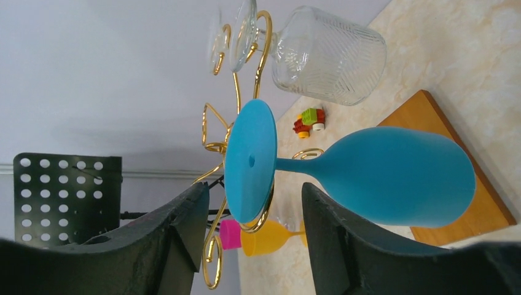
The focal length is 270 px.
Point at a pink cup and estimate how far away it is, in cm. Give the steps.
Pixel: (230, 228)
Opposite edges: (229, 219), (230, 249)
Apparent span = √((230 − 229)² + (249 − 219)²) = 30 px
Physical span ≈ 7.9 cm
Distance = focal length × physical span / apparent span = 270 × 7.9 / 30 = 71.1 cm
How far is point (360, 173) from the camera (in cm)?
17.2
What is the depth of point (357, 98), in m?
0.227
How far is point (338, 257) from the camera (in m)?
0.081
